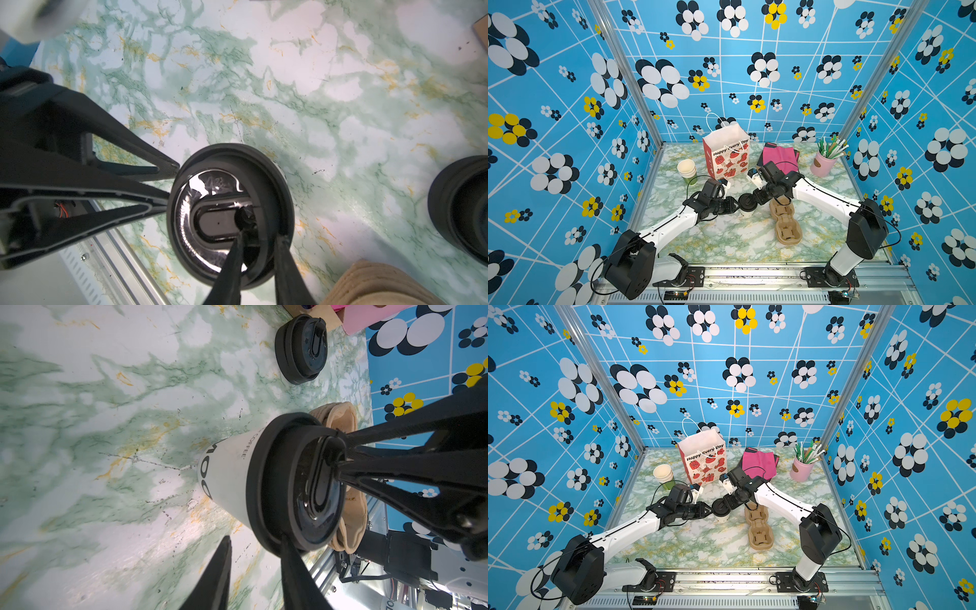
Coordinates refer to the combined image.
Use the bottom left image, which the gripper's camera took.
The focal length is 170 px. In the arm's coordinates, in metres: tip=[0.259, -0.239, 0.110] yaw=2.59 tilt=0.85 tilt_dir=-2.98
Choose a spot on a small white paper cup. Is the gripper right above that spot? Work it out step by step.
Small white paper cup: at (226, 477)
Going straight down, the gripper lands at: (253, 544)
Offset right in the picture ≈ -0.002 m
Offset up in the picture ≈ 0.033 m
Picture right, in the arm's axes = (cos(yaw), sin(yaw)) = (cos(2.59), sin(2.59)) = (-0.852, 0.524)
Picture up, in the arm's axes = (-sin(yaw), cos(yaw)) = (-0.524, -0.852)
Move = offset right · picture right + offset up · picture up = -0.002 · (-0.852, 0.524) + 0.033 · (-0.524, -0.852) = (-0.016, -0.029) m
Target = tip + move = (0.259, -0.239) + (-0.016, -0.029) = (0.243, -0.268) m
Distance to move = √((-0.016)² + (-0.029)²) = 0.033 m
Lined up (within 0.02 m)? 0.033 ≥ 0.02, so no
